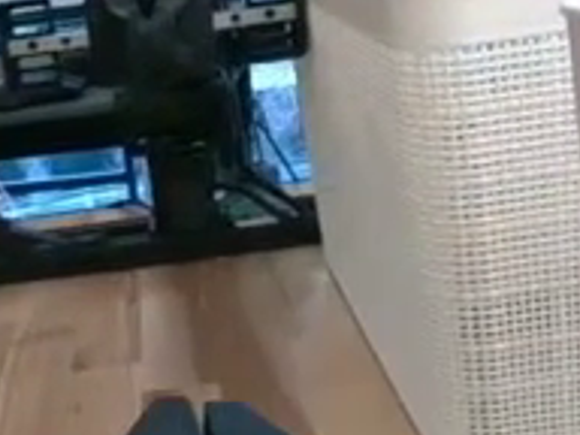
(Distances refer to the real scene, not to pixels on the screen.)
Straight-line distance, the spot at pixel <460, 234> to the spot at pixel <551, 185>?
1.6 inches.
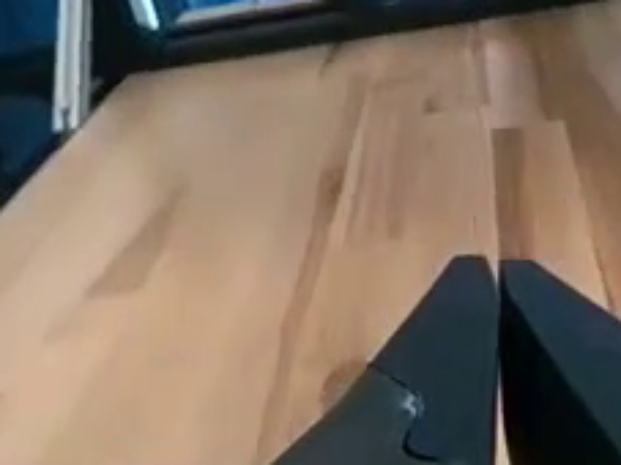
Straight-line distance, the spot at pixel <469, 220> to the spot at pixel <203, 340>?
5.7 inches.
